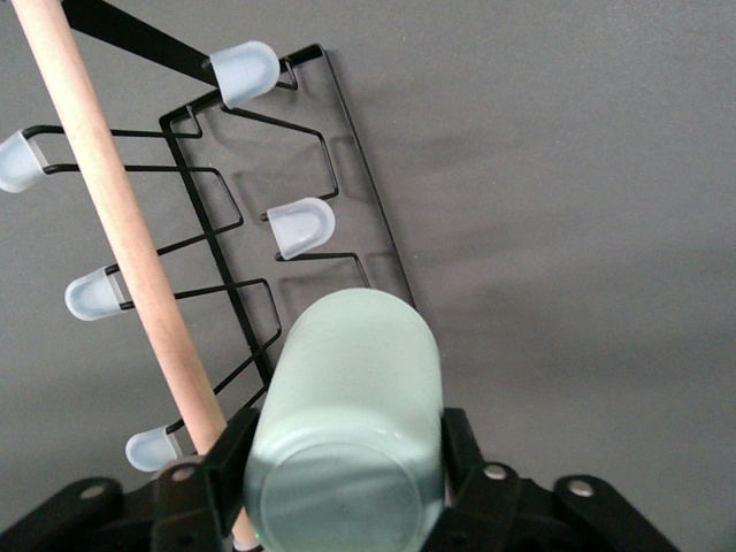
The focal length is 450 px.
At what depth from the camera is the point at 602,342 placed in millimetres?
318

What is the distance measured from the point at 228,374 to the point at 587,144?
0.315 meters

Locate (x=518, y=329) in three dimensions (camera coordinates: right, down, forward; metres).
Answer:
(0.107, 0.038, 0.324)

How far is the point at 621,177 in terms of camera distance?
29.5cm

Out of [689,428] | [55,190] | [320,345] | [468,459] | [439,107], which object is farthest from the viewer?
[55,190]

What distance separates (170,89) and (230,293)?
155 mm

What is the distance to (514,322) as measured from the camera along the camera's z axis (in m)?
0.323

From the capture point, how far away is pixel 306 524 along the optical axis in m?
0.118

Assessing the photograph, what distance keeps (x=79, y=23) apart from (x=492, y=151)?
0.772 feet

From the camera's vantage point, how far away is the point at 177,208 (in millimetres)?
337

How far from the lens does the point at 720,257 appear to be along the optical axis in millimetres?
297

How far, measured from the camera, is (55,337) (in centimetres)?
37.3

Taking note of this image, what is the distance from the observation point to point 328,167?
0.316 meters

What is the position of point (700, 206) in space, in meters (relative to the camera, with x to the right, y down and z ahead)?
(0.219, -0.047, 0.292)

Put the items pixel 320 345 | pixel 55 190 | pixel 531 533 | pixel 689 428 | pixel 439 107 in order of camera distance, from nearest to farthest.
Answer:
1. pixel 531 533
2. pixel 320 345
3. pixel 439 107
4. pixel 689 428
5. pixel 55 190

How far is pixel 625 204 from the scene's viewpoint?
0.298 m

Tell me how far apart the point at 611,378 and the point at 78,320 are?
0.422 meters

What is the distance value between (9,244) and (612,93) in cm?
46.7

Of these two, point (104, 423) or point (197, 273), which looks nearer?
point (197, 273)

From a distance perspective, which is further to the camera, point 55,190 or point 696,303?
point 55,190

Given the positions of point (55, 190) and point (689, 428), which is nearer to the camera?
point (689, 428)

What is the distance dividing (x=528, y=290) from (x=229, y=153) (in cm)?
23.8

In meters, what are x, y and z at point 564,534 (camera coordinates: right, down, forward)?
(0.043, 0.057, 0.097)
